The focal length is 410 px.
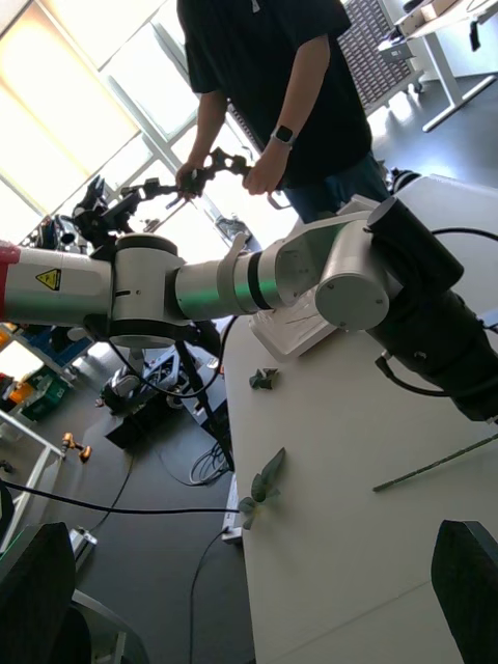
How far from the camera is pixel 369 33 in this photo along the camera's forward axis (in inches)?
143.65

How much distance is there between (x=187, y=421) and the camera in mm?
2456

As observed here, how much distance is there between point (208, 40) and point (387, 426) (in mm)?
1129

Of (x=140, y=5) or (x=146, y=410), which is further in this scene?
(x=140, y=5)

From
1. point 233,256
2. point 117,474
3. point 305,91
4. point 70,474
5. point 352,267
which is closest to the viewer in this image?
point 352,267

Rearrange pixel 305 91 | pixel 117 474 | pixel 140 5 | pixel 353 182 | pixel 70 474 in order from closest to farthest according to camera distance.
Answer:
pixel 305 91, pixel 353 182, pixel 117 474, pixel 70 474, pixel 140 5

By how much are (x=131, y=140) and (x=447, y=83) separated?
296.1 cm

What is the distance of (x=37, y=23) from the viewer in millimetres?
3694

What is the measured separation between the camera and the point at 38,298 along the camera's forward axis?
1.461 ft

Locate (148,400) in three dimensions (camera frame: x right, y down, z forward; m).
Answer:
(-0.607, 0.432, 2.609)

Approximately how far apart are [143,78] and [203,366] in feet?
10.62

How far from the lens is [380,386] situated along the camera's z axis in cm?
66.0

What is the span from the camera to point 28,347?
4.27 meters

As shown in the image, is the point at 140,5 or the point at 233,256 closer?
the point at 233,256

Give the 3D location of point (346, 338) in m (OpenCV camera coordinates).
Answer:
(0.201, 0.010, 0.805)

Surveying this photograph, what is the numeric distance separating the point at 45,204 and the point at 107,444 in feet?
9.54

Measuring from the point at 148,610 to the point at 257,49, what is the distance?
1992 mm

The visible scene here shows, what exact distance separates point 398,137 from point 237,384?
336.3 cm

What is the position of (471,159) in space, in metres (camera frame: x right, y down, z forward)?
(1.378, -1.056, 2.444)

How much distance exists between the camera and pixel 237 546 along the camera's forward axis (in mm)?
1564

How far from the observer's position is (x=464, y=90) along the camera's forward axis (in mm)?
3156

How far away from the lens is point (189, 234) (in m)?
4.52

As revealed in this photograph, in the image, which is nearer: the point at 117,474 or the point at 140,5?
the point at 117,474
